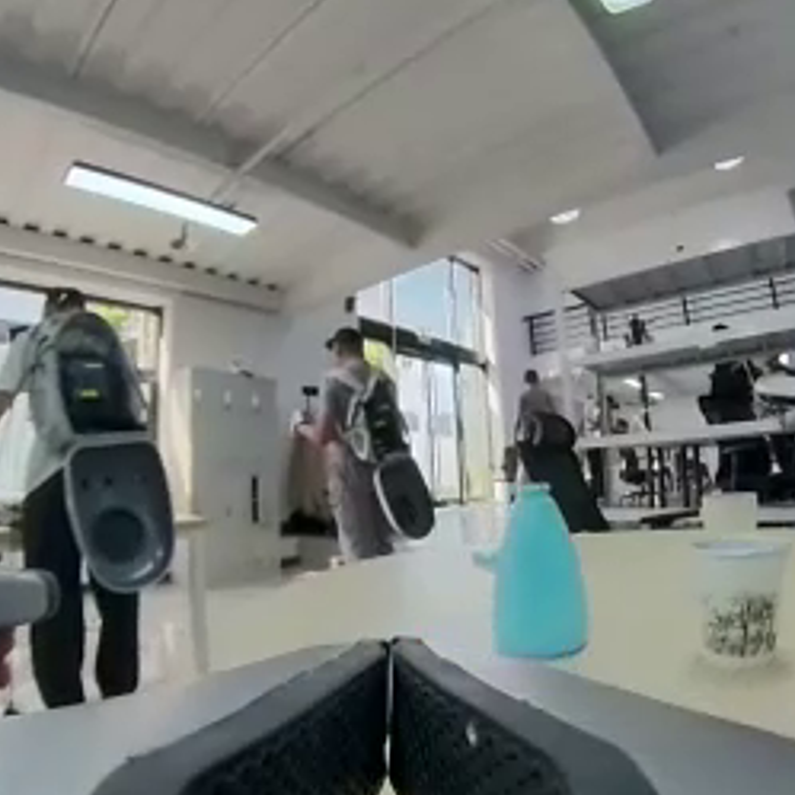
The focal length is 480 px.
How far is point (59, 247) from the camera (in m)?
3.484
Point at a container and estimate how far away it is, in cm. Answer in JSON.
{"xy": [544, 576], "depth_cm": 37.8}
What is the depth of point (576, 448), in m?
2.085
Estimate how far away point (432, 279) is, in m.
6.234
